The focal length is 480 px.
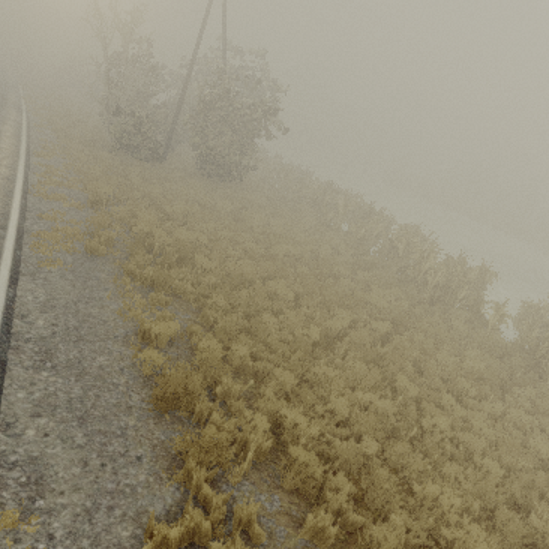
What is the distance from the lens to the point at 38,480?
5.37 metres

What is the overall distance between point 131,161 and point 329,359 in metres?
17.2

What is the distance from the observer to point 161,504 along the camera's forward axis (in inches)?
218

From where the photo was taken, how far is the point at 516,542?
632 centimetres

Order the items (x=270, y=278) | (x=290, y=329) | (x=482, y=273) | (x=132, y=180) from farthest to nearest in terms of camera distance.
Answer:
1. (x=132, y=180)
2. (x=482, y=273)
3. (x=270, y=278)
4. (x=290, y=329)

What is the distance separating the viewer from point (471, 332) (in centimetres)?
1419

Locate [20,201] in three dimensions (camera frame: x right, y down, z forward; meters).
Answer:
(-7.05, -2.02, 13.42)

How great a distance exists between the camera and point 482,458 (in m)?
8.58

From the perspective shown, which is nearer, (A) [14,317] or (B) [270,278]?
(A) [14,317]

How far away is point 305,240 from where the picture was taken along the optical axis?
60.1 ft

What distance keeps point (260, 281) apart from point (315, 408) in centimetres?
589

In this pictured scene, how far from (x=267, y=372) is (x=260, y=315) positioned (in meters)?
2.33

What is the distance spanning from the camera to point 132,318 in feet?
30.9

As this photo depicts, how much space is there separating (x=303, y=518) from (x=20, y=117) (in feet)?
88.1

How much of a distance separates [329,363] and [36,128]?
2254 cm

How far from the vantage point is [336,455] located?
734 cm

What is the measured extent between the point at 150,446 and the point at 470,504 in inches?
185

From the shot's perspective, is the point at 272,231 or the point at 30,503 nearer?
the point at 30,503

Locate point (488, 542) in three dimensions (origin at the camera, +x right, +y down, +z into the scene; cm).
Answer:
(284, 355, 633)

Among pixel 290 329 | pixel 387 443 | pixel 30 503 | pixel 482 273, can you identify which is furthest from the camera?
pixel 482 273

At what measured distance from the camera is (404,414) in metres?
9.05
